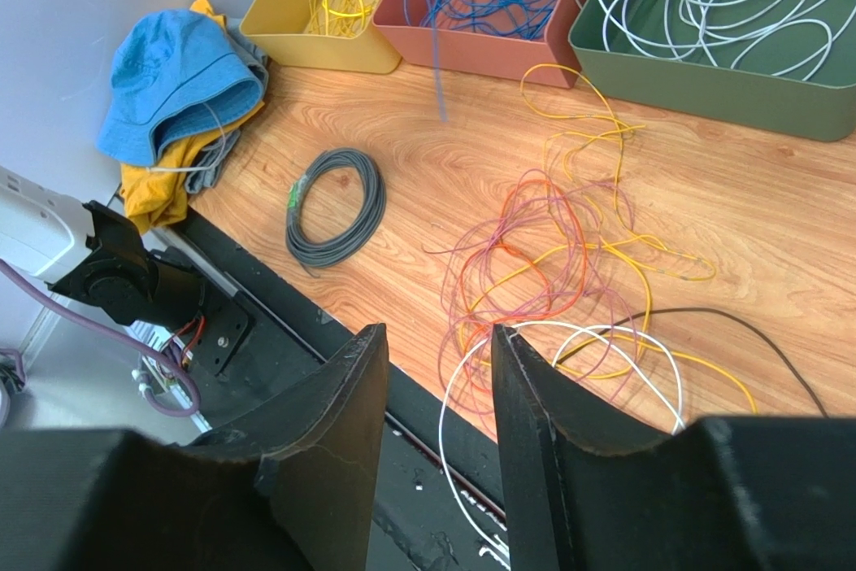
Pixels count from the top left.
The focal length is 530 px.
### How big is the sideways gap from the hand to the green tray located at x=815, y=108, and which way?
Close to 21 centimeters to the right.

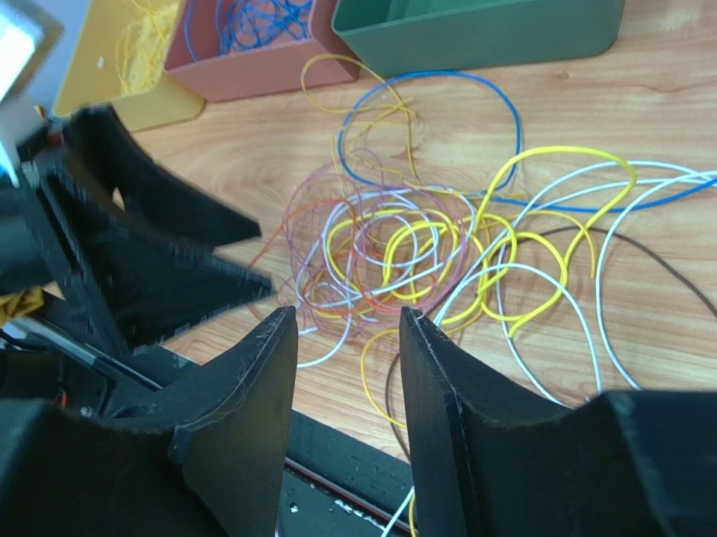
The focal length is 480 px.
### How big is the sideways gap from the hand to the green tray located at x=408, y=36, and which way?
Close to 4 centimeters to the right.

